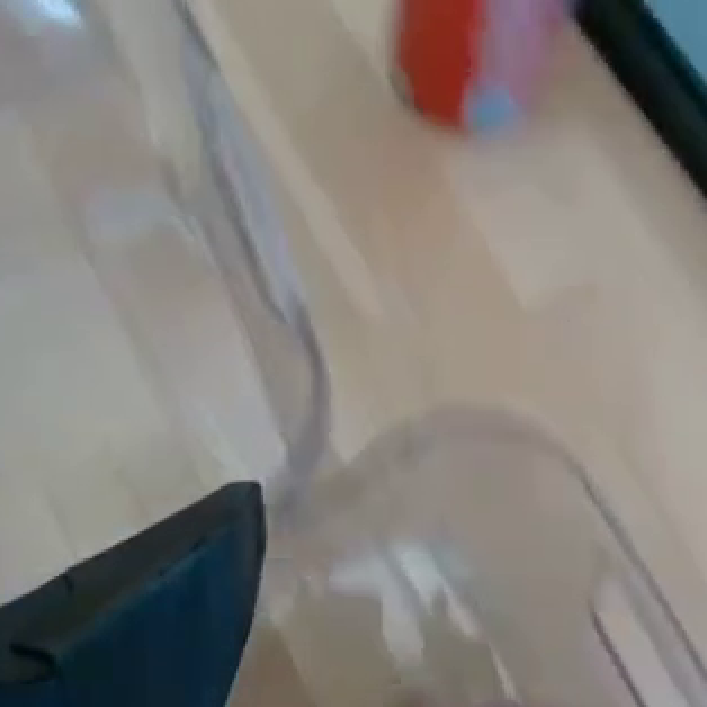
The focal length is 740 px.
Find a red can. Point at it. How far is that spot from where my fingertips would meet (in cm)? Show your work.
Where the fingertips would meet: pixel (506, 532), depth ≈ 10.9 cm
Red can: pixel (473, 43), depth ≈ 25.9 cm
Ahead = object depth - fingertip depth = 25.9 - 10.9 = 15.0 cm
Right of the fingertips ≈ 0.3 cm
Down from the fingertips ≈ -14.7 cm
Total distance = √(ahead² + right² + down²) = √(15.0² + 0.3² + (-14.7)²) = 21.0 cm
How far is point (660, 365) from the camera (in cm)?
29.3
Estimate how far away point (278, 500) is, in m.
0.259
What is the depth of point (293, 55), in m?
0.315
